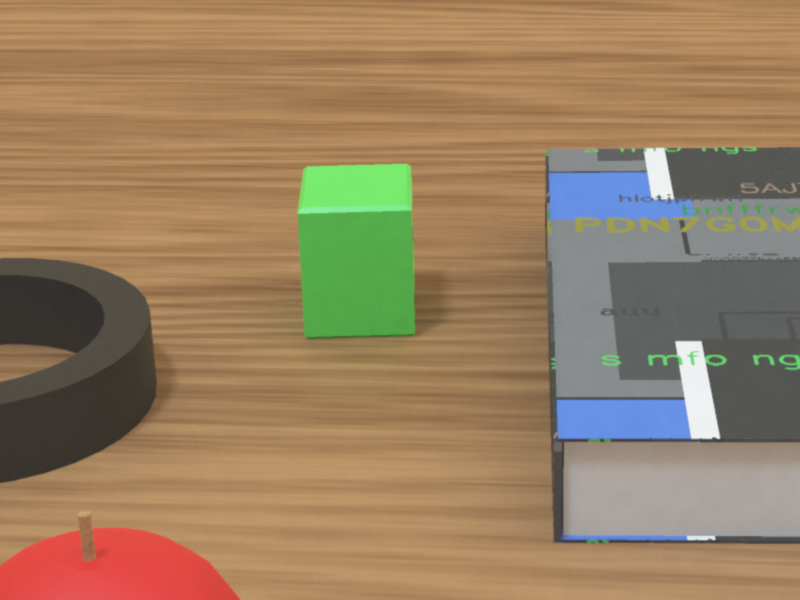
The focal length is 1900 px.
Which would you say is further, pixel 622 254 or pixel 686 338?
pixel 622 254

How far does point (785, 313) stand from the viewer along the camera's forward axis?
1.749ft

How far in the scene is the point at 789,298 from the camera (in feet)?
1.778

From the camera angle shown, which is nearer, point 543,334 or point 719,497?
point 719,497

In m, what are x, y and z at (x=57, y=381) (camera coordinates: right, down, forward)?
(-0.094, 0.022, 0.522)

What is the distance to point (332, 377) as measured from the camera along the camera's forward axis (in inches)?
22.54

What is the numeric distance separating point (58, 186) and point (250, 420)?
0.211 meters

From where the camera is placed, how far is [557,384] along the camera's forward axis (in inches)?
19.61

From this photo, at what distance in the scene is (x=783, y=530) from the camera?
1.579ft

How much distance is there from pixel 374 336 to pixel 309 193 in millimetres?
49

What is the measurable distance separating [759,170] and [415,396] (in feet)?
0.507

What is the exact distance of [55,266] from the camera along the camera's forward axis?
59.5 cm

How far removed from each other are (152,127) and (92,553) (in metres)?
0.429

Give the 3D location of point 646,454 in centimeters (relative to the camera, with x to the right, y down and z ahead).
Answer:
(6.1, 3.9, 47.5)

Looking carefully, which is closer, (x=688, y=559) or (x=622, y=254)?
(x=688, y=559)

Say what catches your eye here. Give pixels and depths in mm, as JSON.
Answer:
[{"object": "block", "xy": [357, 251], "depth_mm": 583}]

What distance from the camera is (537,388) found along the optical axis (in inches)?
22.12

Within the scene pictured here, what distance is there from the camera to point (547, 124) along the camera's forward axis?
771mm
